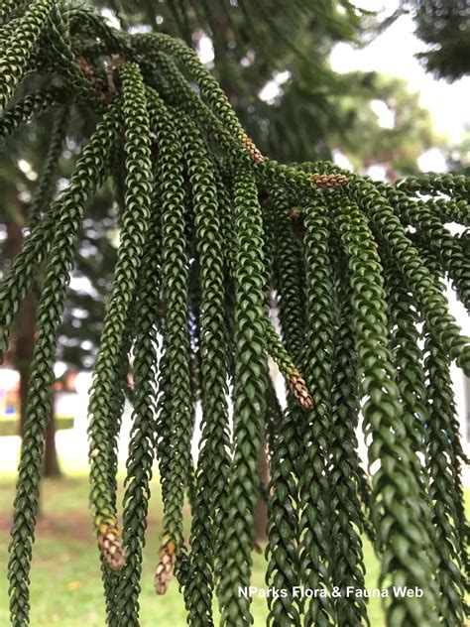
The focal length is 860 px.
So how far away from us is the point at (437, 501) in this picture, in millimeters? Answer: I'd estimate 289 mm.
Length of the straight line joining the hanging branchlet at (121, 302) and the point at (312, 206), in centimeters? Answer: That's roughly 8.7 cm.
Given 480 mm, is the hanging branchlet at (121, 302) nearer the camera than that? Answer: yep
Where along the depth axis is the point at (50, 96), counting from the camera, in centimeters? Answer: Maybe 41.4 cm.
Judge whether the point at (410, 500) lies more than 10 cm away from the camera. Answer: yep
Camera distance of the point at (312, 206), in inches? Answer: Roughly 13.5 in from the viewpoint.
